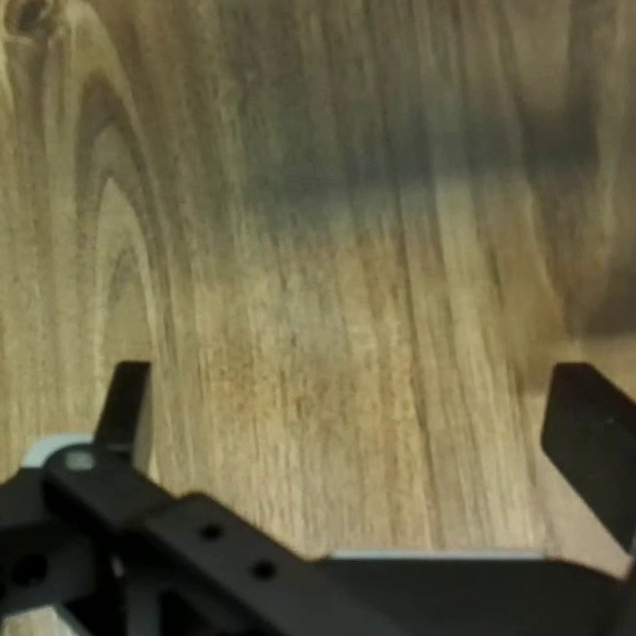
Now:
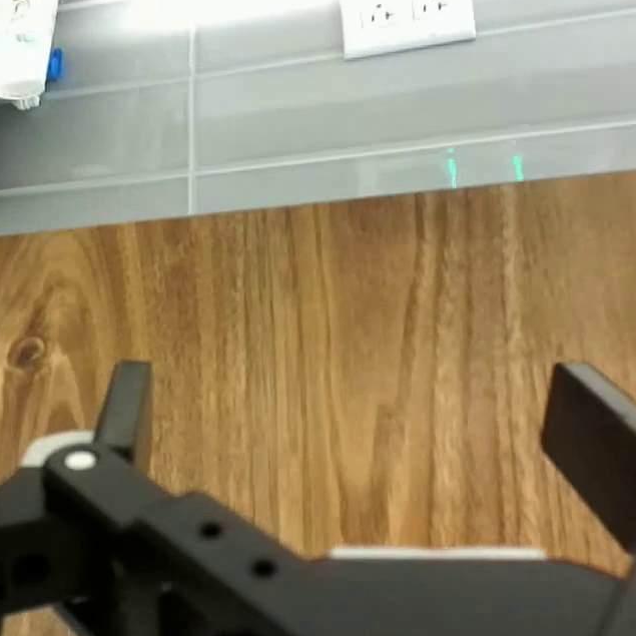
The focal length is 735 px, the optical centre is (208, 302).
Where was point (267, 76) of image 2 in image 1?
out of view
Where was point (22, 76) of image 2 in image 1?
out of view
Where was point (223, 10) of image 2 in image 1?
out of view
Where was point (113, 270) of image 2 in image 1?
out of view
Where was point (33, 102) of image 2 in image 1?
out of view
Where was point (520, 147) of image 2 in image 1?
out of view
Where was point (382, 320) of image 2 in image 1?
out of view
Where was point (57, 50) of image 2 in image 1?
out of view
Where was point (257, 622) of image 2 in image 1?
on the gripper
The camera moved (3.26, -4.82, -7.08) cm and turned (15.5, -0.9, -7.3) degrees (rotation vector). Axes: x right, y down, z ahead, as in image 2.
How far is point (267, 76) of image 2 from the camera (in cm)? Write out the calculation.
Match in image 1: out of view, so can't triangulate
Depth ≈ 69.6 cm
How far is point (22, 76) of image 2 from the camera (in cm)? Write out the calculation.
Match in image 1: out of view, so can't triangulate
Depth ≈ 64.8 cm
